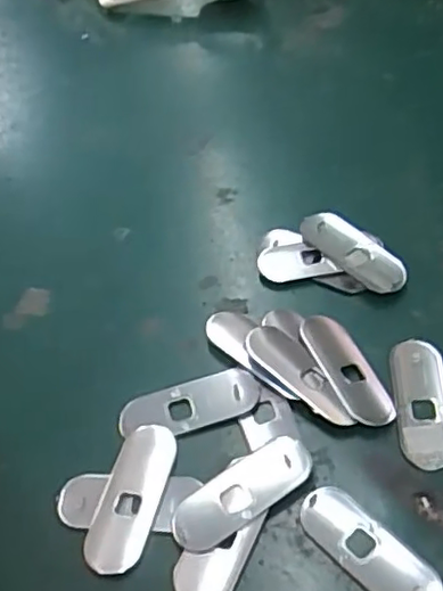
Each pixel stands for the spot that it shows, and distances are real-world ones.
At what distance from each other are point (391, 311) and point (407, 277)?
1.5 centimetres

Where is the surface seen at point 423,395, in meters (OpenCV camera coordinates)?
(0.072, 0.036, 0.245)

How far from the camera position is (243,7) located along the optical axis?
0.408 m

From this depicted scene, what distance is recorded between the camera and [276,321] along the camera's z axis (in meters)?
0.265

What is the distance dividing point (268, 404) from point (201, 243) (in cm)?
8.3

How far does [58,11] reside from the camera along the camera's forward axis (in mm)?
417

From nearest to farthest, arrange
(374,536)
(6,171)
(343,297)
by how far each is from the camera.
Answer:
(374,536) < (343,297) < (6,171)

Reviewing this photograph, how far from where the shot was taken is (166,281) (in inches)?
11.42

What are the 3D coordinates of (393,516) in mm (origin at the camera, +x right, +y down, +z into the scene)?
(56, 72, 222)

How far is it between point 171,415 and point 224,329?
3.9 cm

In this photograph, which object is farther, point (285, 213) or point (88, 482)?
point (285, 213)

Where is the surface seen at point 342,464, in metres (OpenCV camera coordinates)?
(0.041, 0.058, 0.235)

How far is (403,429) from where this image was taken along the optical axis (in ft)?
0.782

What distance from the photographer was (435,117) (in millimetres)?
334

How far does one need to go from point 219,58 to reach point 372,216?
0.519 ft

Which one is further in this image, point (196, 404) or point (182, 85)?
point (182, 85)

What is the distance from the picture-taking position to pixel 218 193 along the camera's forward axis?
317 mm

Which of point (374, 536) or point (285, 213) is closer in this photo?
point (374, 536)

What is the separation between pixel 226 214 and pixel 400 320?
92 millimetres

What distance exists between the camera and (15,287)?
11.72 inches

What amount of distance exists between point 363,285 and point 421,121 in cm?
10.7

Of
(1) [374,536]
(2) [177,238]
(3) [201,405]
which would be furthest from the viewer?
(2) [177,238]

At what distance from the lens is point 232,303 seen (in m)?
0.279
